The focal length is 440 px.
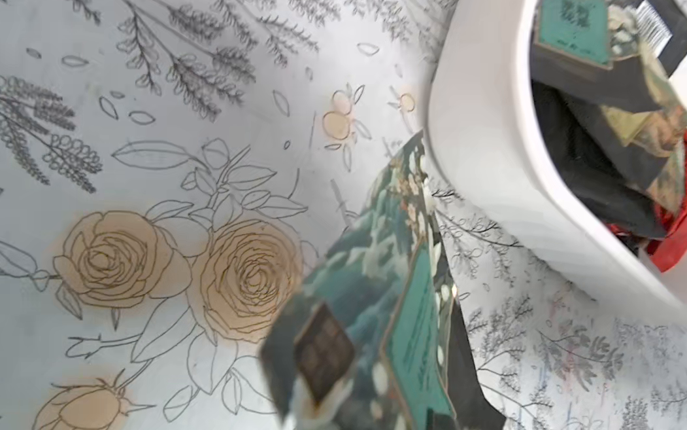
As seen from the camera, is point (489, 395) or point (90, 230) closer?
point (90, 230)

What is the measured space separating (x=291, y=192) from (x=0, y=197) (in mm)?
80

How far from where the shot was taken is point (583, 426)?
0.26m

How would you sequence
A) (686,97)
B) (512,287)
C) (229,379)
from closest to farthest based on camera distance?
(229,379)
(512,287)
(686,97)

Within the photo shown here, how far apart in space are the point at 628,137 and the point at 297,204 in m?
0.16

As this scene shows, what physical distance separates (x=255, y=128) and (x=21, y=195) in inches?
2.65

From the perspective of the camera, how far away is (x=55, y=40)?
13.3 cm

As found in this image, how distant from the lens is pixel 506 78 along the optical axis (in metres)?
0.15

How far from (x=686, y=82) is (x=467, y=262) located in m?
0.21

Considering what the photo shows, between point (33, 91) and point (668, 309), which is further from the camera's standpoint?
point (668, 309)

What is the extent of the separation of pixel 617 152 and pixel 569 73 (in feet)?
0.15

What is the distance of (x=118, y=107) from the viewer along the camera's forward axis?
141 millimetres

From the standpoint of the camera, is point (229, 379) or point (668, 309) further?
point (668, 309)

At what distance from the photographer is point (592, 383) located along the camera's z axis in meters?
0.27

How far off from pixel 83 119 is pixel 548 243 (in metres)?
0.20

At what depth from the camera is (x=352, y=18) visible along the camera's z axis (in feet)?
0.62

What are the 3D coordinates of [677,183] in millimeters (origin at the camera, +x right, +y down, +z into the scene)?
(180, -16, 215)

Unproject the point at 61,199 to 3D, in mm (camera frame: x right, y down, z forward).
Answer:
(-75, -4, 132)

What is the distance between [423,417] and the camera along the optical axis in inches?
3.14

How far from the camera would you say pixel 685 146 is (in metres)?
0.24

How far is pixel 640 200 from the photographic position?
0.673ft

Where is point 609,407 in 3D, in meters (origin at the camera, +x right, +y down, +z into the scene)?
(0.181, 0.121, 0.284)

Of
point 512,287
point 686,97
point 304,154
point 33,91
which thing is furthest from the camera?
point 686,97
